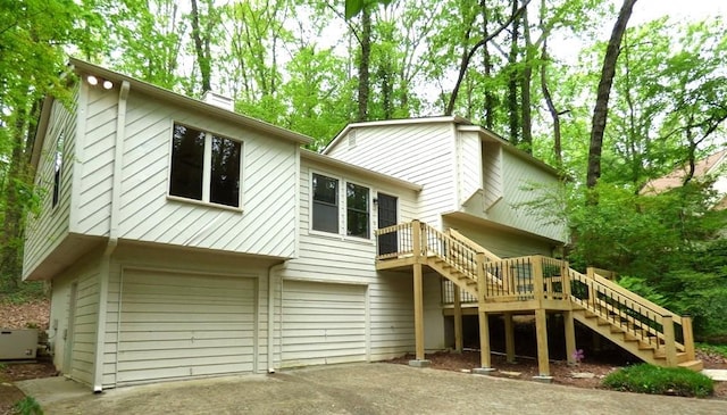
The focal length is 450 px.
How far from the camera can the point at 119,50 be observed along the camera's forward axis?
1611 centimetres

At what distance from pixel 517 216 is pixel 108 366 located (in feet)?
37.8

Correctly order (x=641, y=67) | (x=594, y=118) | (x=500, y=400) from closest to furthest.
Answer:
(x=500, y=400), (x=594, y=118), (x=641, y=67)

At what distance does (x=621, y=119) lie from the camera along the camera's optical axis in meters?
22.8

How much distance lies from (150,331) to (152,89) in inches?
160

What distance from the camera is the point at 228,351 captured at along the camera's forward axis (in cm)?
862

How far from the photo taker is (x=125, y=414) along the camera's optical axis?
548 centimetres

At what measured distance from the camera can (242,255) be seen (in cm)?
862

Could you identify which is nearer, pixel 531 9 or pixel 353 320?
pixel 353 320

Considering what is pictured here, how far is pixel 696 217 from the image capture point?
12391 mm

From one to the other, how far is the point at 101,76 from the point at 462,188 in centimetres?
837

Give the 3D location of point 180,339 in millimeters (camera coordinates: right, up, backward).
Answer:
(-3280, -2356, -8055)

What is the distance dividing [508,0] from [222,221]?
17520 mm

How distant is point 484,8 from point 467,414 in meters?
18.0

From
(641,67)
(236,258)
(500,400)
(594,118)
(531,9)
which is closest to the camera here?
(500,400)

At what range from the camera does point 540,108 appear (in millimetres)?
26266

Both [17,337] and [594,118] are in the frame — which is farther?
[594,118]

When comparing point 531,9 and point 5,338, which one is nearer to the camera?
point 5,338

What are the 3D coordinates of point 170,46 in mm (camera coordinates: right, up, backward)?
(-7772, 6511, -18188)

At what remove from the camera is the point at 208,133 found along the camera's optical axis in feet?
27.0

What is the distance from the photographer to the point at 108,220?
266 inches

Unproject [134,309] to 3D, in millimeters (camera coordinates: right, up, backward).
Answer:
(-3854, -1721, -7586)

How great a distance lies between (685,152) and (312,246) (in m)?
12.4
